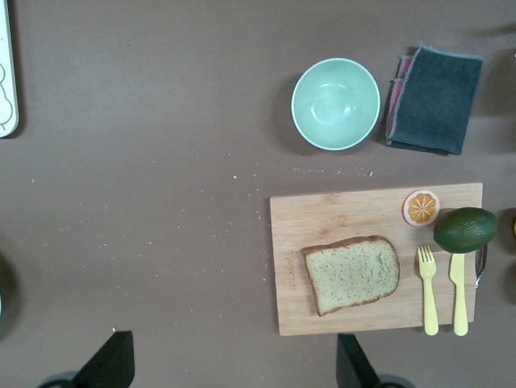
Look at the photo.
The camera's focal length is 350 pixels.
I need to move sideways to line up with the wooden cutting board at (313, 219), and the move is 10 centimetres to the right.
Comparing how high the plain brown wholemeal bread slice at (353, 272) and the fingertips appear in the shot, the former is higher.
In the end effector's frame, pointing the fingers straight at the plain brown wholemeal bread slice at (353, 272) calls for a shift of 16 centimetres to the right and 7 centimetres down.
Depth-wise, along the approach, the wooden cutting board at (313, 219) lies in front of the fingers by 38 centimetres.
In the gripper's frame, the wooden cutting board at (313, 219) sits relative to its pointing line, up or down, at 1 centimetre up.
